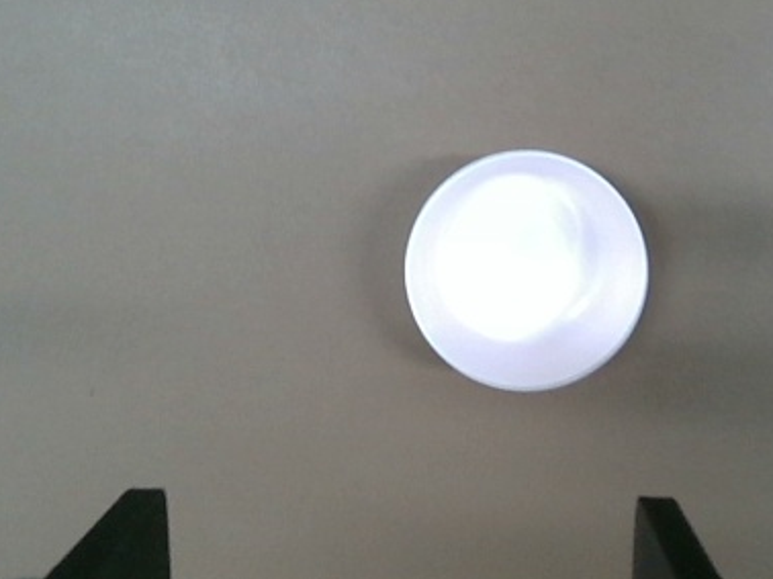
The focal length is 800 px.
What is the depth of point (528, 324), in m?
0.430
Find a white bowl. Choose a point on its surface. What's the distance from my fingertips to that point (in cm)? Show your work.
Where the fingertips would meet: pixel (402, 541), depth ≈ 16.4 cm
White bowl: pixel (524, 254), depth ≈ 42.8 cm
Ahead = object depth − fingertip depth = 42.8 − 16.4 = 26.4 cm
Right of the fingertips ≈ 4.9 cm
Down from the fingertips ≈ -5.5 cm
Distance = √(ahead² + right² + down²) = √(26.4² + 4.9² + (-5.5)²) = 27.4 cm
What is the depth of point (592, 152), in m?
0.428
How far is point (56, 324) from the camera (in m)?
0.446
